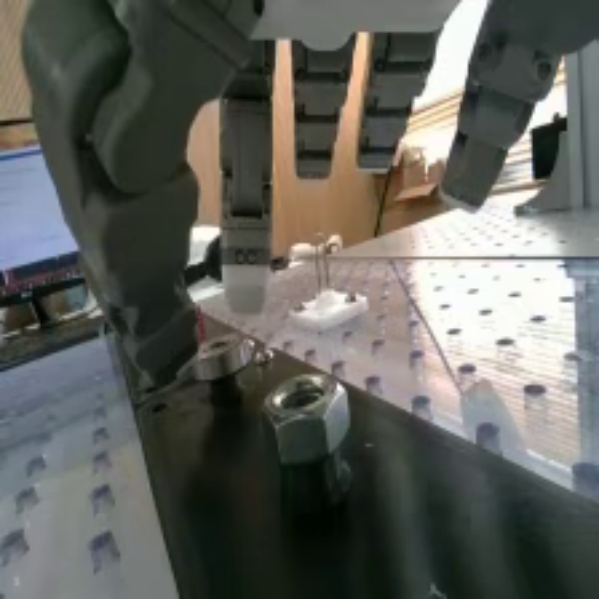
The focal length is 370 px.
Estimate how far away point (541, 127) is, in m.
2.105
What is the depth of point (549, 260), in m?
0.229
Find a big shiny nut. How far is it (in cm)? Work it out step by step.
Position in the image: (308, 415)
Opposite edges: (298, 377), (322, 459)
Size in the image = √((322 - 298)² + (459 - 377)²) = 85 px
Real size ≈ 1.9 cm
Depth = focal length × real size / size in the image = 370 × 1.9 / 85 = 8.3 cm
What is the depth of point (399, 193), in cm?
305.3
